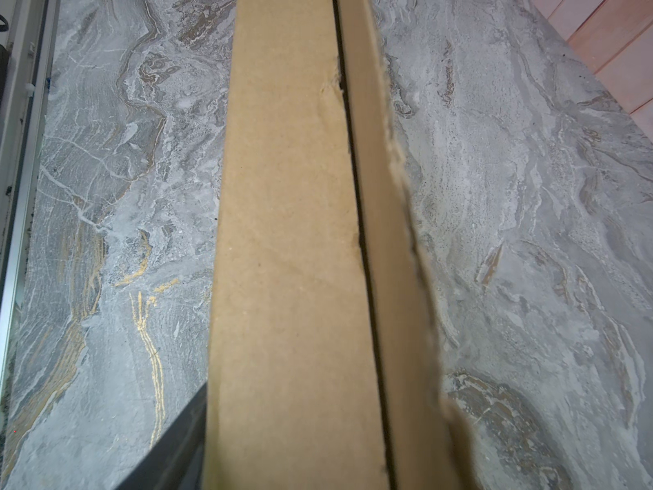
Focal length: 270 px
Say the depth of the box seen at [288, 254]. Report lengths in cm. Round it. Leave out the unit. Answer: 8
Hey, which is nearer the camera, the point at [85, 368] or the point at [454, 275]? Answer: point at [85, 368]
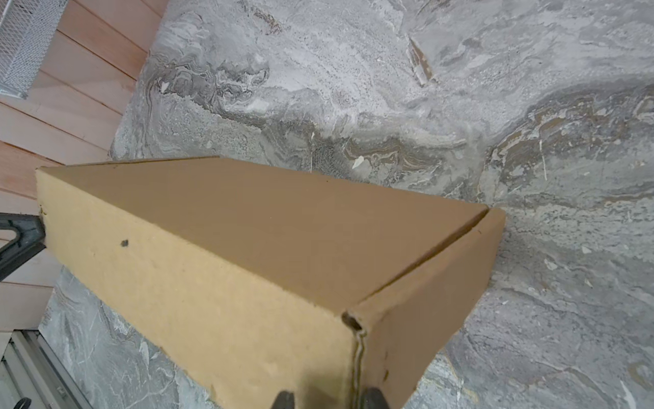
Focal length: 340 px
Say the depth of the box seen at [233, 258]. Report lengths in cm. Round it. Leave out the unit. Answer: 11
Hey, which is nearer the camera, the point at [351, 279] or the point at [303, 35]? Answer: point at [351, 279]
